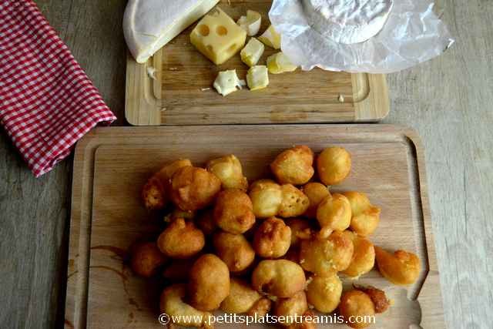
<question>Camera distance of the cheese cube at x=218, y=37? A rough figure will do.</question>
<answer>Roughly 80 centimetres from the viewpoint.</answer>
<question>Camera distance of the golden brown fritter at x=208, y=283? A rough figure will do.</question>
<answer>Roughly 65 centimetres from the viewpoint.</answer>
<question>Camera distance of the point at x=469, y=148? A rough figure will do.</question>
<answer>Roughly 81 centimetres from the viewpoint.</answer>
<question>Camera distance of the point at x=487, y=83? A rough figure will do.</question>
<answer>Roughly 84 centimetres from the viewpoint.</answer>
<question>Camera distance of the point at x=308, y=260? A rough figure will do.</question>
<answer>Roughly 68 centimetres from the viewpoint.</answer>
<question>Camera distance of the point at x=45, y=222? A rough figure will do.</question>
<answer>Roughly 76 centimetres from the viewpoint.</answer>
